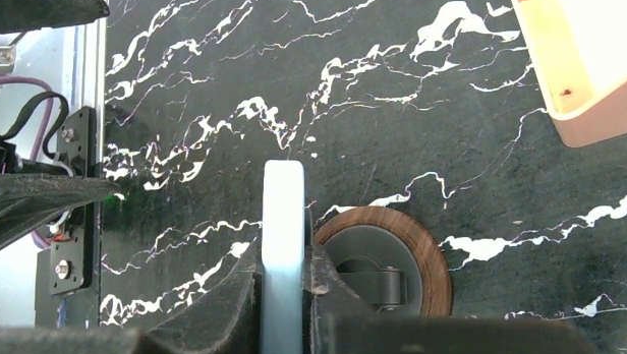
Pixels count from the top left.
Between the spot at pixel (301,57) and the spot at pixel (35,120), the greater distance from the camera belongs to the spot at pixel (35,120).
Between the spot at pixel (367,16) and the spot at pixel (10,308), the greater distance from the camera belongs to the spot at pixel (10,308).
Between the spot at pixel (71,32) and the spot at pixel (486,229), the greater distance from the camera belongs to the spot at pixel (71,32).
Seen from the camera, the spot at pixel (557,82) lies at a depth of 20.8 centimeters.
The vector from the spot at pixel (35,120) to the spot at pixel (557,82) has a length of 58.5 centimeters.
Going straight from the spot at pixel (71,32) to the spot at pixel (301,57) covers 39.6 centimeters.
